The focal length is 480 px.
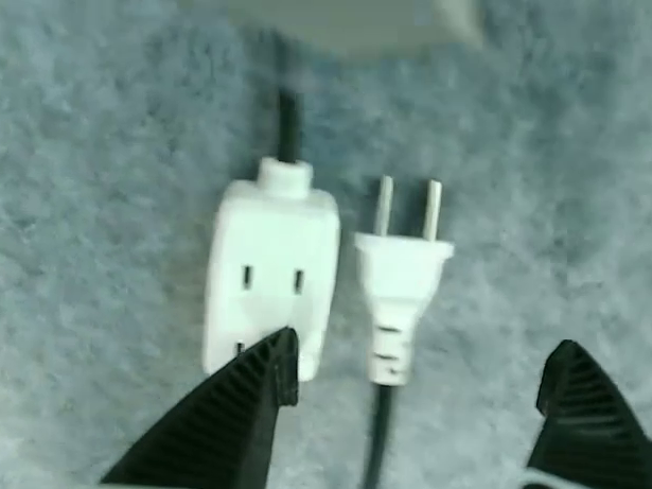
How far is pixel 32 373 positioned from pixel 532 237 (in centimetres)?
15.0

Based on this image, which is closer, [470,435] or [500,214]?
[500,214]

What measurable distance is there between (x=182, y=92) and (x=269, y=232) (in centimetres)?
3.9

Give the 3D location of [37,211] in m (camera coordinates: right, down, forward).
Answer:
(-0.074, -0.008, 0.125)

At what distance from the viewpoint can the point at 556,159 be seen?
4.52 inches

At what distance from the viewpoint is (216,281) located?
0.366ft

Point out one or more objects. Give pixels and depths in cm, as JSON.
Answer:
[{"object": "plug", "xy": [403, 271], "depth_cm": 11.8}, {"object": "socket", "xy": [271, 277], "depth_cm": 11.1}]

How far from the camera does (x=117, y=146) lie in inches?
4.63

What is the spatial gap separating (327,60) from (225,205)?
40mm

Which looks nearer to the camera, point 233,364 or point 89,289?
point 233,364

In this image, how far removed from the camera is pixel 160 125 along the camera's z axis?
115 mm

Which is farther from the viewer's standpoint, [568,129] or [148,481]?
[568,129]

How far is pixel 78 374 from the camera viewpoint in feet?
0.48

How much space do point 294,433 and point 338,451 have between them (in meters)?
0.02

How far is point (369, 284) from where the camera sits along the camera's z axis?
4.71 inches

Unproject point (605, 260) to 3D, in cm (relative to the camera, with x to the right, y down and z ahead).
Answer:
(7.4, 0.4, 12.5)

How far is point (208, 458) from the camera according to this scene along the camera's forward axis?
8.4cm

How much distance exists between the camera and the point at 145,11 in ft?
0.35
